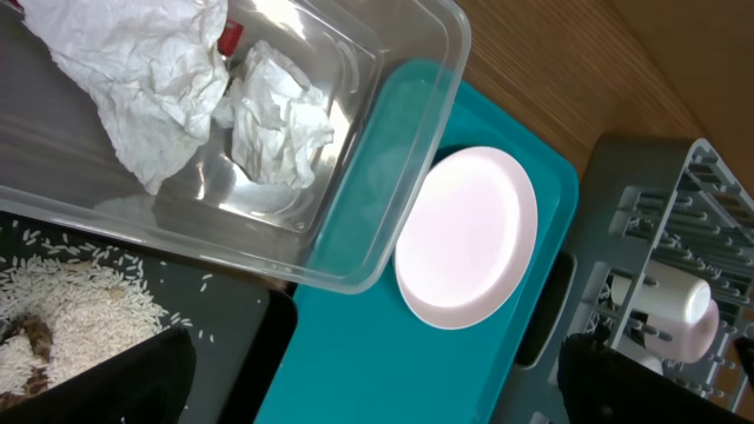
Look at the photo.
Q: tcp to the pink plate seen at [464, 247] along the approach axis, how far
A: Approximately 28.1 centimeters
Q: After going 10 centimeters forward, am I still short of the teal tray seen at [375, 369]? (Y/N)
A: Y
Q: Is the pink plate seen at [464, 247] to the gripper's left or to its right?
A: Right
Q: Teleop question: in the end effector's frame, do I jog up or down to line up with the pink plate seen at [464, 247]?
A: Down
